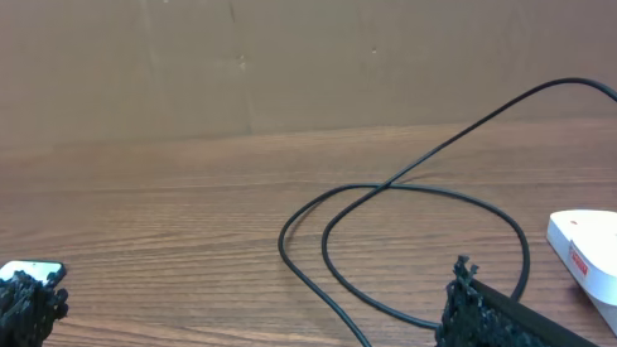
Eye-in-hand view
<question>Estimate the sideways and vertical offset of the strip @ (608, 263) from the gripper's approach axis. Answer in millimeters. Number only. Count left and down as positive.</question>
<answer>-224, 101</answer>
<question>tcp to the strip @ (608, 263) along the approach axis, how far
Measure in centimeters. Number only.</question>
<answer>13.1</answer>
